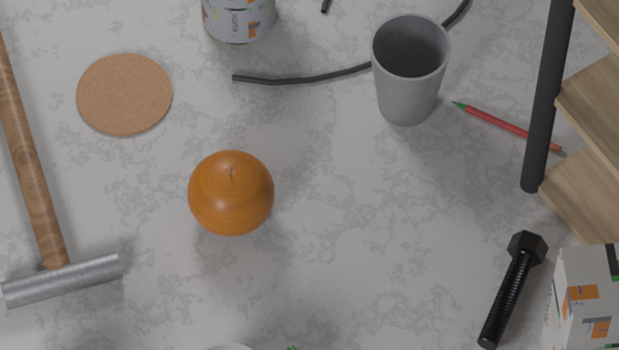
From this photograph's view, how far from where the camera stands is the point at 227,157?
6.742ft

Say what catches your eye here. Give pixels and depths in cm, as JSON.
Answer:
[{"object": "cup", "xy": [409, 58], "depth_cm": 215.5}, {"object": "bolt", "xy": [523, 259], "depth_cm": 206.0}]

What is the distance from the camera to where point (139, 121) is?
2.16 m

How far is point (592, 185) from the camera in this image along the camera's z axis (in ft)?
6.93

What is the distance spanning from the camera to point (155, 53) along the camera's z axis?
220.1 cm

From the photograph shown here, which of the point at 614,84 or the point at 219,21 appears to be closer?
the point at 614,84

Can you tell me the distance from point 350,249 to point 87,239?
247 mm

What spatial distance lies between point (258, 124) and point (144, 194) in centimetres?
13.3

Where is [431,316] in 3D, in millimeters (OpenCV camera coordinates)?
(113, 130, 2055)

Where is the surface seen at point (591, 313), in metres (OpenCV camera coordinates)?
(0.235, 0.115, 1.858)

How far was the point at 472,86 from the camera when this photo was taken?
2.18 meters

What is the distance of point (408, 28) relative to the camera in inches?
83.48

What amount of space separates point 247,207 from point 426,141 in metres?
0.21

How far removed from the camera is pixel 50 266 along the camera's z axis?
2.05 meters

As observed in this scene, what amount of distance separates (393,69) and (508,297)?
10.53 inches

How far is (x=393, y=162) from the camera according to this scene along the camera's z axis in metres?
2.14

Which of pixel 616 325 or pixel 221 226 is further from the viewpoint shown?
pixel 221 226
